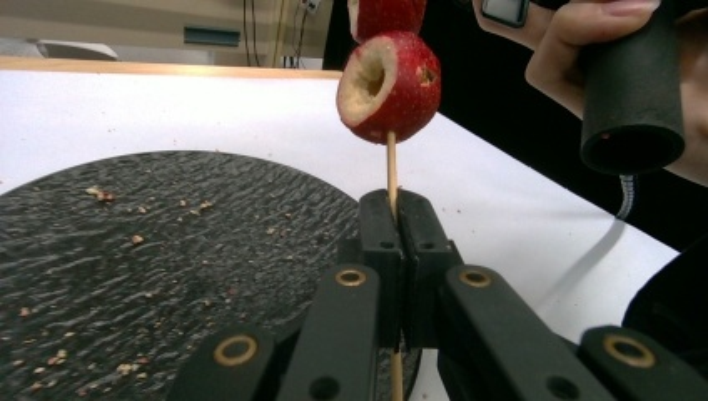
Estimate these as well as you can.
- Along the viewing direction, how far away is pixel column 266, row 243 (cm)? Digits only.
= 21.0
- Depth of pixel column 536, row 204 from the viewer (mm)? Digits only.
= 368
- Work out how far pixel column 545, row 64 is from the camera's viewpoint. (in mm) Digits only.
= 124
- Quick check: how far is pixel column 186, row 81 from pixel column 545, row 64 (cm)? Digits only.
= 37.1
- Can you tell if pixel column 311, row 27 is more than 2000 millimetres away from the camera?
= No
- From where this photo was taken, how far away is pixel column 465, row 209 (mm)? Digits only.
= 323
